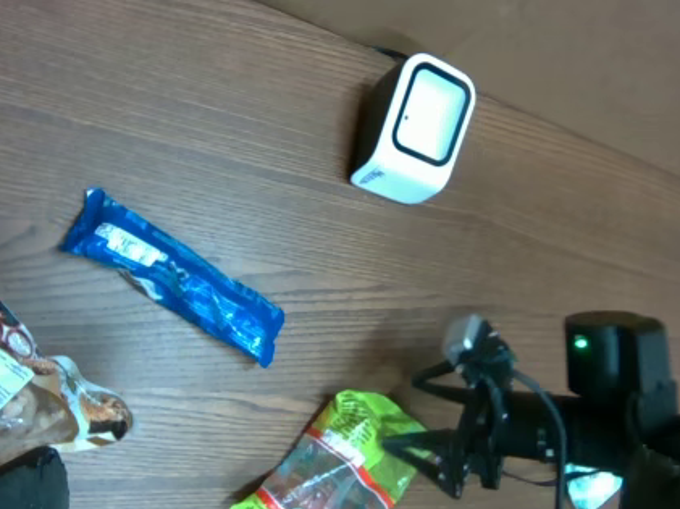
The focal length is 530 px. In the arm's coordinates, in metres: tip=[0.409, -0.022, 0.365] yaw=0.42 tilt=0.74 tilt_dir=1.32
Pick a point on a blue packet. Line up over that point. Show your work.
Blue packet: pixel (112, 236)
Where the gripper would land: (99, 373)
Offset right in the picture ≈ 0.000 m
Offset up in the picture ≈ 0.106 m
Picture right, in the arm's axes = (cos(yaw), sin(yaw)) = (cos(0.42), sin(0.42)) = (0.913, 0.408)
Picture up, in the arm's axes = (-sin(yaw), cos(yaw)) = (-0.408, 0.913)
Move = offset right * picture right + offset up * picture up = 0.000 * (0.913, 0.408) + 0.106 * (-0.408, 0.913) = (-0.043, 0.097) m
Goal = tip + move = (0.409, -0.022) + (-0.043, 0.097) = (0.366, 0.075) m
Distance to move = sqrt((-0.043)^2 + 0.097^2) = 0.106 m
Already lined up (within 0.02 m)? 0.106 >= 0.02, so no
